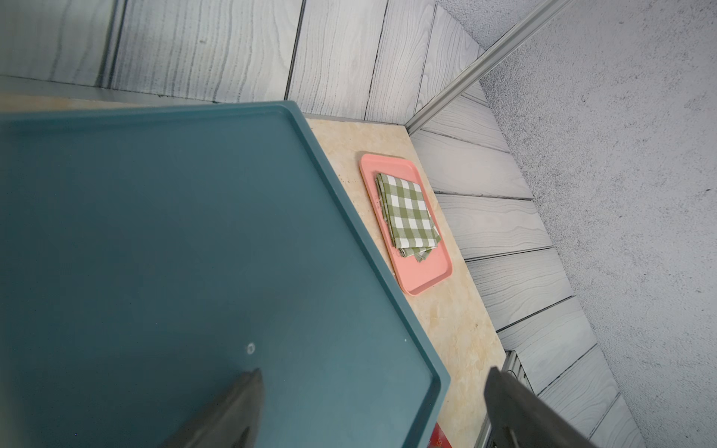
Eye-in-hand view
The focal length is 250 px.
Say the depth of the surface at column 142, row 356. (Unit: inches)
3.2 inches.
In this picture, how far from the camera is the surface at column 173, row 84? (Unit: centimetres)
Depth: 32.0 centimetres.
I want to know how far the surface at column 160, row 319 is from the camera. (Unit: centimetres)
It's roughly 8.7 centimetres from the lens.
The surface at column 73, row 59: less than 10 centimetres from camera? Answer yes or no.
No.
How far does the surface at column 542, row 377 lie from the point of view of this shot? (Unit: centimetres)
Depth: 73.0 centimetres.
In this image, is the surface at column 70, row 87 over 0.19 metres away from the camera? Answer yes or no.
Yes.
